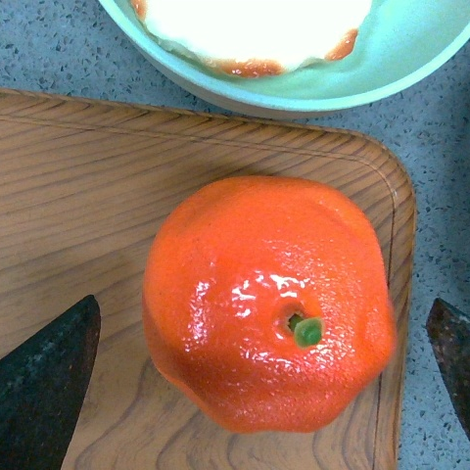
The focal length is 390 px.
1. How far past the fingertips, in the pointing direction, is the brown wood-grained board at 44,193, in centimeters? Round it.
5 centimeters
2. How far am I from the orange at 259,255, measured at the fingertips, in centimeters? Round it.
2 centimeters
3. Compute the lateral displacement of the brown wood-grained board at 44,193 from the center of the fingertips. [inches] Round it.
left 3 inches
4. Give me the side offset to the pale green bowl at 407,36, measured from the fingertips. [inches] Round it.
right 2 inches
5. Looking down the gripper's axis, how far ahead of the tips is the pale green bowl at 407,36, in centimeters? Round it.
7 centimeters
